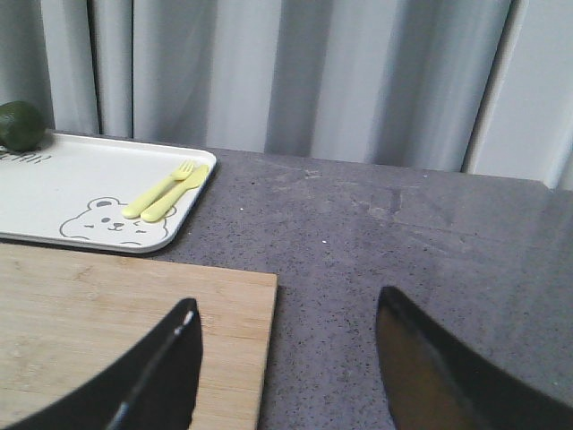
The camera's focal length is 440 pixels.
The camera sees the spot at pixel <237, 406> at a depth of 0.29m.
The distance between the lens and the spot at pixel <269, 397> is 0.32m.
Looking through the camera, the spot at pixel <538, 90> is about 0.65m away.
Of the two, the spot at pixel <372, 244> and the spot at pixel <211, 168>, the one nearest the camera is the spot at pixel <372, 244>.
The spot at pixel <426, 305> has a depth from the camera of 0.42m.
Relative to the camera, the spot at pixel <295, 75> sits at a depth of 0.69m.
